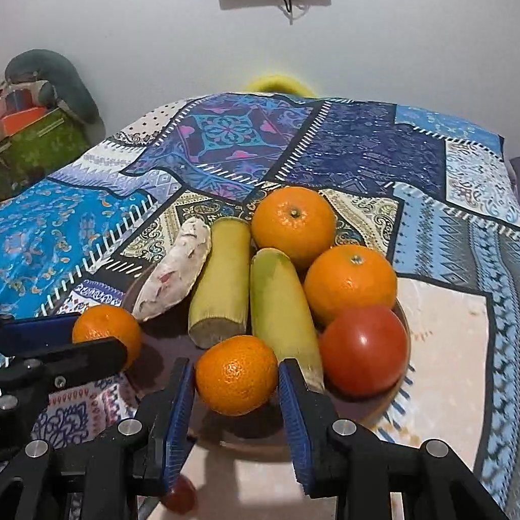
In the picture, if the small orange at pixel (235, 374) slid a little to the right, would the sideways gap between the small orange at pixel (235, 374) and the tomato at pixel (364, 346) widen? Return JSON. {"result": "no"}
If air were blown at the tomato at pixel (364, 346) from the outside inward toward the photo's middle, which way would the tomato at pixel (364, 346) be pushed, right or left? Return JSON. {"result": "left"}
